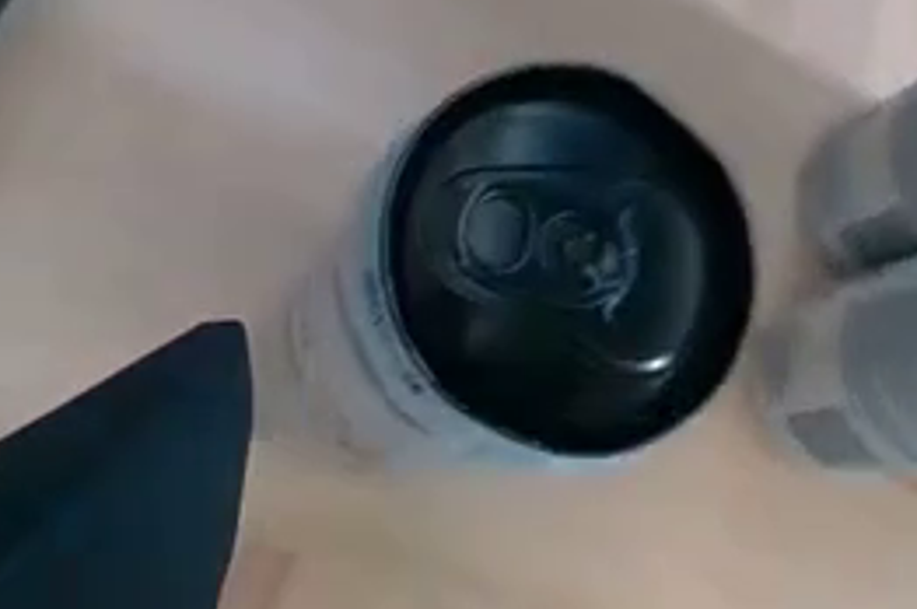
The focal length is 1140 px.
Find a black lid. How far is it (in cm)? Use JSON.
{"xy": [572, 250], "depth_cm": 15.4}
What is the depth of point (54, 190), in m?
0.287
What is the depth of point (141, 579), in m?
0.079
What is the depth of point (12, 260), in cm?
28.0
